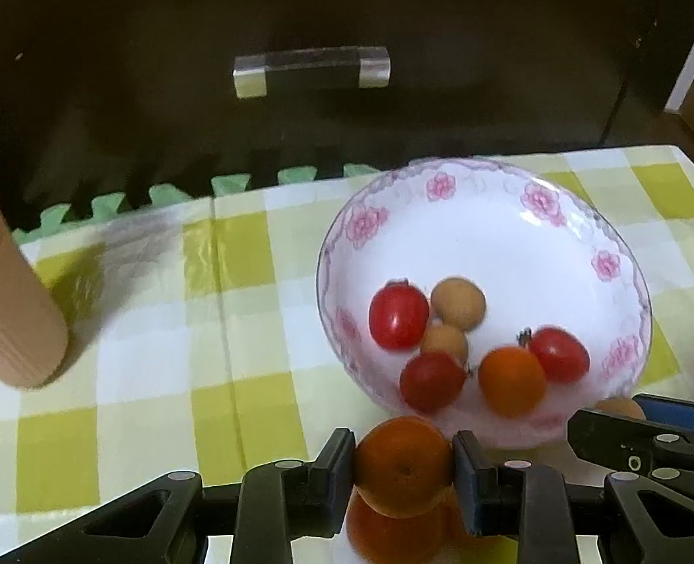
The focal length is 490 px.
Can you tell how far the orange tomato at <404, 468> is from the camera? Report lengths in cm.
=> 13.2
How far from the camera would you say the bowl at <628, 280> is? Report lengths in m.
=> 0.250
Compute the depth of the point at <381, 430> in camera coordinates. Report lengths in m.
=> 0.142
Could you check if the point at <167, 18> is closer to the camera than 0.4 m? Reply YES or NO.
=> YES.
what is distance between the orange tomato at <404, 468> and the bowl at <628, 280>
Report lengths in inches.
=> 7.7
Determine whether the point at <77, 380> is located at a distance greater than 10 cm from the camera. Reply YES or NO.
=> YES.
